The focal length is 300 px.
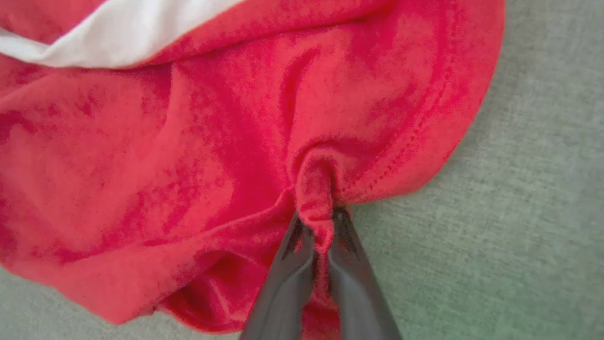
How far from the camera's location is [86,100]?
0.14m

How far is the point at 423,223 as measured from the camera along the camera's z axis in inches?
3.90

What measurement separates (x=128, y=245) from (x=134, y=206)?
16 mm

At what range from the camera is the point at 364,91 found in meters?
0.10

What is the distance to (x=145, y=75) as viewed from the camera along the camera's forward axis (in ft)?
0.43

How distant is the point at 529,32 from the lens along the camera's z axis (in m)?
0.10

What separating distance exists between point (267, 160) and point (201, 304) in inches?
2.37

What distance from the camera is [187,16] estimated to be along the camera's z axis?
0.372 feet

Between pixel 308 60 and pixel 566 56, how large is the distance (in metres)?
0.09

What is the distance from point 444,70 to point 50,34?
0.578 feet

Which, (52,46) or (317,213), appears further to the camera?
(52,46)

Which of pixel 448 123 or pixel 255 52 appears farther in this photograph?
pixel 255 52

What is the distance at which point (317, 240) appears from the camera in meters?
0.09

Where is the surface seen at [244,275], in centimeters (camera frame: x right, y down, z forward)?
(-2.1, 3.9, 11.3)

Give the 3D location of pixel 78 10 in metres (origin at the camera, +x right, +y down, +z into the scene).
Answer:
(-0.104, -0.074, 0.144)

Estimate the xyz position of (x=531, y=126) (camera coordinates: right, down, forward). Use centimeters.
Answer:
(7.5, -1.4, 9.3)

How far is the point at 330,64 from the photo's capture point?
10.1cm

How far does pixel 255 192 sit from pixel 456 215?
7.1 centimetres

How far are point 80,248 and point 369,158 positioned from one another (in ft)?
0.42

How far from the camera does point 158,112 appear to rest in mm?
130

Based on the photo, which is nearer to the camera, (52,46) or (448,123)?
(448,123)
